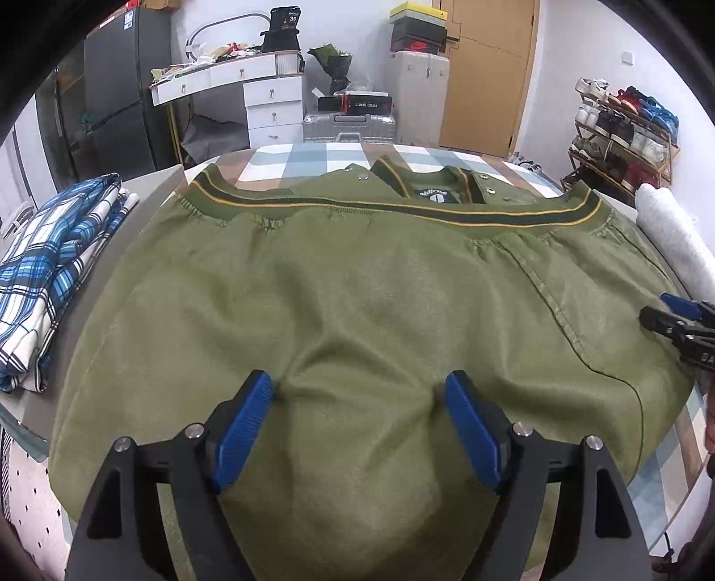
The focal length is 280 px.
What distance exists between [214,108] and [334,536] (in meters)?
2.185

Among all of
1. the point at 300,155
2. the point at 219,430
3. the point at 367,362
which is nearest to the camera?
the point at 219,430

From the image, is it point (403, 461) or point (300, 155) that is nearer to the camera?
point (403, 461)

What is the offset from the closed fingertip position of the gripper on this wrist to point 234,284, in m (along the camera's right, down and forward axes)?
(-0.075, -0.047, 0.021)

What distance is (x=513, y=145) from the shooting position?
5.908 feet

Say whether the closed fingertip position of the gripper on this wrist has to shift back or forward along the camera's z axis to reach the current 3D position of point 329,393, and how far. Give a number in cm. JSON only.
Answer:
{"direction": "back", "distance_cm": 2.3}

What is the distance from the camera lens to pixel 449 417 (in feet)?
0.355

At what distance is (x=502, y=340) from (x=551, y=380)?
3.4 cm

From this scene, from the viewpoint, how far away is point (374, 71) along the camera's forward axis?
1343 mm

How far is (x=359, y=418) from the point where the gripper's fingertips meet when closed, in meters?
0.030

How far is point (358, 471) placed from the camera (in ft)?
0.289

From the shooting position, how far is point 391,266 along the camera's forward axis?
0.500 ft

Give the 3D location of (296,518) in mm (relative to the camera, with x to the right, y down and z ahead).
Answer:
(-24, 80, 78)

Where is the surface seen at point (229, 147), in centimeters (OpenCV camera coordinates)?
(-82.7, -99.1, 138.0)

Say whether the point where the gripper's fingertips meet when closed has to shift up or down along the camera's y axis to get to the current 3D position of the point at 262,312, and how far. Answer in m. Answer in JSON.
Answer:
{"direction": "up", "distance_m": 0.031}

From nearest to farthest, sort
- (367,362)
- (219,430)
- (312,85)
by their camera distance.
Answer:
1. (219,430)
2. (367,362)
3. (312,85)

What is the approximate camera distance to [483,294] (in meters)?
0.144

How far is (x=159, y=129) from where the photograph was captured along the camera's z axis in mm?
1130

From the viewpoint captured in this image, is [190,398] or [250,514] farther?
[190,398]

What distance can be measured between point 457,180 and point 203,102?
2005 millimetres

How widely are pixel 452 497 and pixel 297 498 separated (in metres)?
0.060

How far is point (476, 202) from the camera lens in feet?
0.930

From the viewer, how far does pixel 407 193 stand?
0.271 metres

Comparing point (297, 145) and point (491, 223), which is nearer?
point (491, 223)

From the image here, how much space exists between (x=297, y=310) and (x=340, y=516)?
98 millimetres

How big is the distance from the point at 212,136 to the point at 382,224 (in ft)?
6.066

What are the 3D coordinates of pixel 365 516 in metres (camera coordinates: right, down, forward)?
(0.002, 0.077, 0.078)
